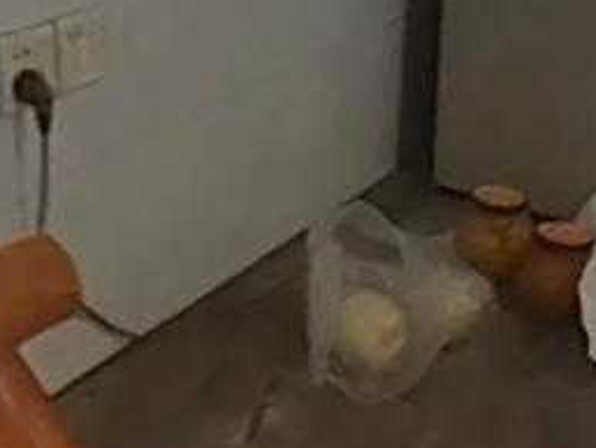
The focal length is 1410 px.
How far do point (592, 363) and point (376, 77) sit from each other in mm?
646

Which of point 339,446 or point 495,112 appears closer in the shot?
point 339,446

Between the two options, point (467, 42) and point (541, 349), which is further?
point (467, 42)

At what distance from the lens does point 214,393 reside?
1782 mm

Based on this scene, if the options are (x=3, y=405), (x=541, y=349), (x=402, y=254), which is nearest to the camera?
(x=3, y=405)

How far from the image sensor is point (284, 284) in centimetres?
189.3

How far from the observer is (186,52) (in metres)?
2.109

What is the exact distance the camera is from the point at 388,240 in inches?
66.56

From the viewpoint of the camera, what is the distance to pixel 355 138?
7.373 ft

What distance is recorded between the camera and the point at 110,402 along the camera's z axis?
1.737 metres

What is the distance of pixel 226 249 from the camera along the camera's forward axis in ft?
7.019

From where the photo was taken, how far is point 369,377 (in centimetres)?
176.1

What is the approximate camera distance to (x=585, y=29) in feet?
7.024

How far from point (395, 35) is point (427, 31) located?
0.056m

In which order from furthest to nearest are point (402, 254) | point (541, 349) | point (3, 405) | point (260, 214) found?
point (260, 214) → point (541, 349) → point (402, 254) → point (3, 405)

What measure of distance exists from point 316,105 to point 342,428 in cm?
64.2

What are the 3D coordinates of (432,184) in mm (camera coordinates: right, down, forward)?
(222, -65, 2327)

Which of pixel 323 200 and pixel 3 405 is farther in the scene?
pixel 323 200

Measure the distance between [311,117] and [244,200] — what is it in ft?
0.553

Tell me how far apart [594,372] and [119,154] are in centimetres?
74.0

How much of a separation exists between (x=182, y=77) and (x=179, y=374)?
20.26 inches

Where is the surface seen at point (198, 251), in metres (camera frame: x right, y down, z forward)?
(-0.144, 0.041, 2.103)

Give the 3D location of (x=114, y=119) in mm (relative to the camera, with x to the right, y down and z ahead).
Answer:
(-259, -149, 2058)
